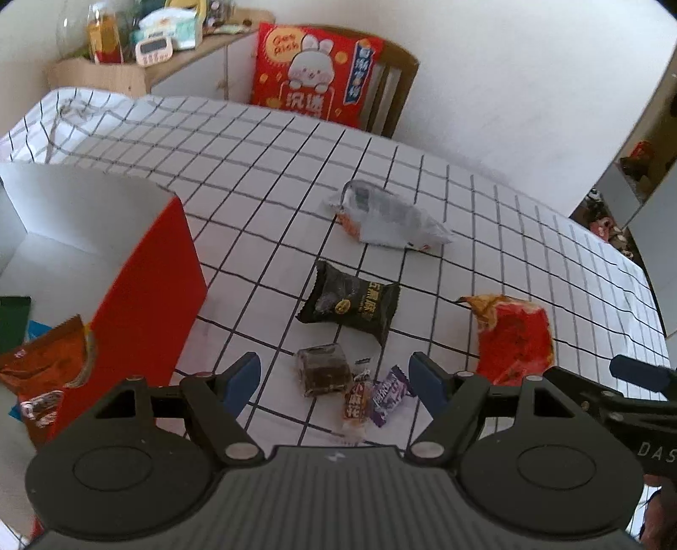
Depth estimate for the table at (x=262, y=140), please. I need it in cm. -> Roughly 37.8 cm.
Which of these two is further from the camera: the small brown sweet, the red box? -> The small brown sweet.
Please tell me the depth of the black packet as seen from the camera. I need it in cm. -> Roughly 23.3 cm.
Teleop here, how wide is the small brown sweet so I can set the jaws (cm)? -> Roughly 3.6 cm.
